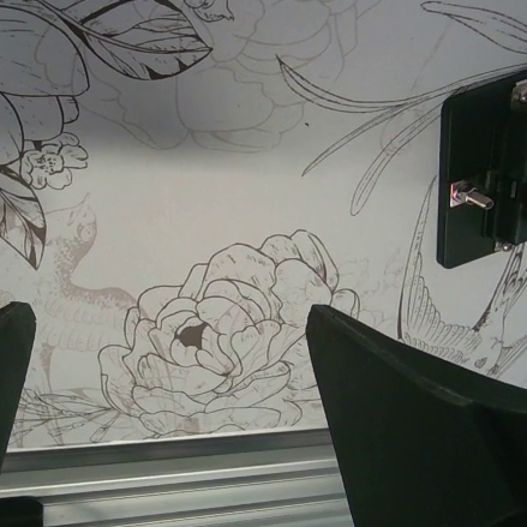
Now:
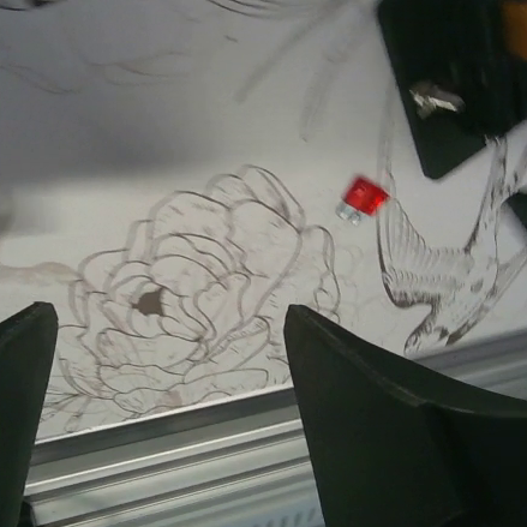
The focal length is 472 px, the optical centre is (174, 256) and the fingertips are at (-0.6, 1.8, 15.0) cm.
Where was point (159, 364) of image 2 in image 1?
[186, 391]
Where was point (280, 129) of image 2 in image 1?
[333, 202]
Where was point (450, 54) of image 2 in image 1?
[490, 164]
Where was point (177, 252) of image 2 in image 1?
[224, 295]
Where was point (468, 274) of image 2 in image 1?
[474, 350]
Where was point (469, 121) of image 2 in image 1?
[488, 225]
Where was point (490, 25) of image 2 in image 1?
out of view
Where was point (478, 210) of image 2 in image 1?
[491, 296]
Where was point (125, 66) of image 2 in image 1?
[214, 134]
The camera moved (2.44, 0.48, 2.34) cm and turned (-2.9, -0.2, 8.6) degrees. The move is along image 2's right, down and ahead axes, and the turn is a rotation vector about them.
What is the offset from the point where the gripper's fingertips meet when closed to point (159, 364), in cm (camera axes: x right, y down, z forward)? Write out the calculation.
Match in image 1: (186, 391)
Lens distortion: small
Without the rotation = (186, 391) rotated by (2.9, 0.2, -8.6) degrees = (206, 362)
Shift in x = 206 - 159 = 47 px
Pixels from centre = 206 - 174 = 32 px
Depth = (focal length × move right - pixels from centre × move ahead) / shift = (472 × 2.44 - 32 × 2.34) / 47 = (1151.68 - 74.88) / 47 = 1076.8 / 47 = 22.9 cm
Right of the camera = (x - centre x) × depth / focal length = (159 - 174) × 22.9 / 472 = -0.7 cm
Down from the camera = (y - centre y) × depth / focal length = (364 - 256) × 22.9 / 472 = 5.2 cm
From the fingertips = (right, down, depth) - fingertips = (-0.7, 5.2, 22.9) - (-0.6, 1.8, 15.0) = (-0.1, 3.4, 7.9) cm
Between the fingers? no
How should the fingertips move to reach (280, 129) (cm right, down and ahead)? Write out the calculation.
Match in image 1: (333, 202)
Lens distortion: small
Without the rotation = (333, 202) rotated by (2.9, 0.2, -8.6) degrees = (324, 154)
Shift in x = 324 - 280 = 44 px
Pixels from centre = 324 - 174 = 150 px
Depth = (focal length × move right - pixels from centre × move ahead) / shift = (472 × 2.44 - 150 × 2.34) / 44 = (1151.68 - 351) / 44 = 800.68 / 44 = 18.2 cm
Right of the camera = (x - centre x) × depth / focal length = (280 - 174) × 18.2 / 472 = 4.1 cm
Down from the camera = (y - centre y) × depth / focal length = (129 - 256) × 18.2 / 472 = -4.9 cm
From the fingertips = (right, down, depth) - fingertips = (4.1, -4.9, 18.2) - (-0.6, 1.8, 15.0) = (4.7, -6.7, 3.2) cm
Between the fingers? no
